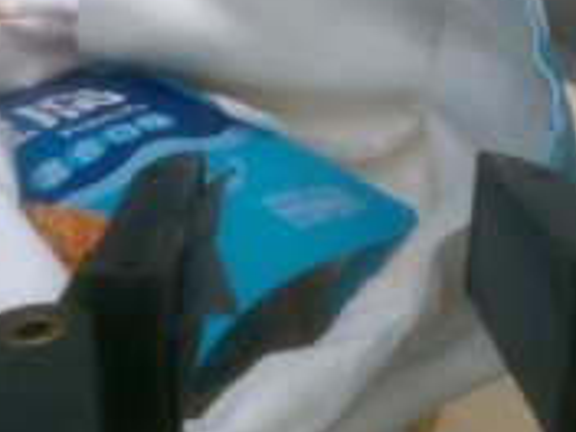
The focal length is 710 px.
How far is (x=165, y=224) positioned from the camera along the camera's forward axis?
0.08 metres

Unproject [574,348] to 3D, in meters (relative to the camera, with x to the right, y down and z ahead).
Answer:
(0.029, 0.013, 0.073)

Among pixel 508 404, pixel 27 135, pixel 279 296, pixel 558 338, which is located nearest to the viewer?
pixel 558 338

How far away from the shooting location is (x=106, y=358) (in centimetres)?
7.4

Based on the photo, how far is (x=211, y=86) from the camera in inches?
11.05

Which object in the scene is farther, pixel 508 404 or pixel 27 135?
pixel 508 404

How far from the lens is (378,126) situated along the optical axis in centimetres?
26.1

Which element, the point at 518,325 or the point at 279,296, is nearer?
the point at 518,325

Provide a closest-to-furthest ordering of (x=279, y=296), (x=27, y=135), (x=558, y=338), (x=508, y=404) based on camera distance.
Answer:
(x=558, y=338) < (x=279, y=296) < (x=27, y=135) < (x=508, y=404)

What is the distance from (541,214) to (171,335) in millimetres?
43

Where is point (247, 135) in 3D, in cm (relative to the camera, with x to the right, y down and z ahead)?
(-1.5, -2.9, 25.6)

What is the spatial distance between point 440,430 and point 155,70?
18.3cm

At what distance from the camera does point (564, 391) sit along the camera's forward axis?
0.248ft

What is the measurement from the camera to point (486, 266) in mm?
96

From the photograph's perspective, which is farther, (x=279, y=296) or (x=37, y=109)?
(x=37, y=109)

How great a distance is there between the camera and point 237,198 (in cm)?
22.5

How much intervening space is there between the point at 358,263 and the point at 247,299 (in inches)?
1.54

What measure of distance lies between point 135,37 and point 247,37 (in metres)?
0.04

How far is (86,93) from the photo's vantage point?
274mm

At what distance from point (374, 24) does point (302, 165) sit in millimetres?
58

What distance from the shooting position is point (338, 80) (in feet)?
0.85

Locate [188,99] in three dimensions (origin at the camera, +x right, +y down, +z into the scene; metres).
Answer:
(-0.039, -0.045, 0.272)
